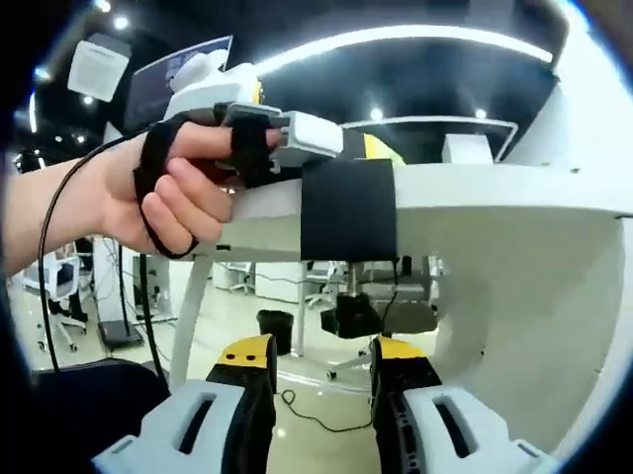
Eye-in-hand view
[INFO] range to the spot at (281, 328): 136cm.
[INFO] distance camera to the white desk @ (495, 193): 8cm.
[INFO] the spot at (309, 109) distance from lens: 275cm.
[INFO] farther from camera (the spot at (294, 413) vs the spot at (229, 219)): The spot at (294, 413).
